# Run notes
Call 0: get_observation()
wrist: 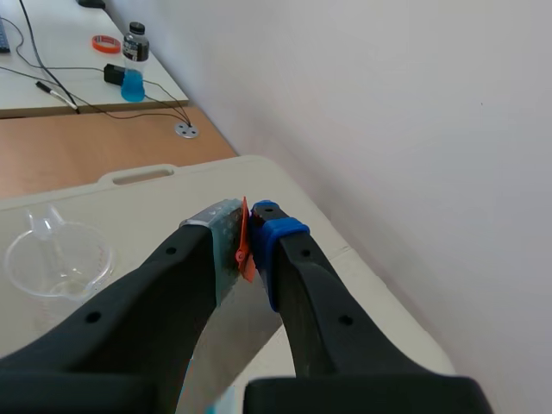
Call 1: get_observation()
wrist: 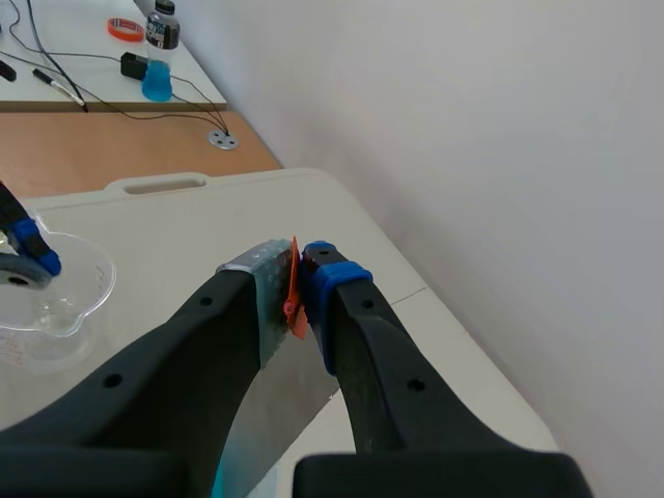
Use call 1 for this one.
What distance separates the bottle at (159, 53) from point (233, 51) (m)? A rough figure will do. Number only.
0.20

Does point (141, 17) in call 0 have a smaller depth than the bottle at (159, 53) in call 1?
No

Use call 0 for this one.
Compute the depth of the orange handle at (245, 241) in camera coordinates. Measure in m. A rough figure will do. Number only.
0.13

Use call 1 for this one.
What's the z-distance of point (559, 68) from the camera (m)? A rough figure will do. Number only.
0.52

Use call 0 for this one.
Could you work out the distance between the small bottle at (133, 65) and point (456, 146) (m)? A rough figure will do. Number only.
0.87

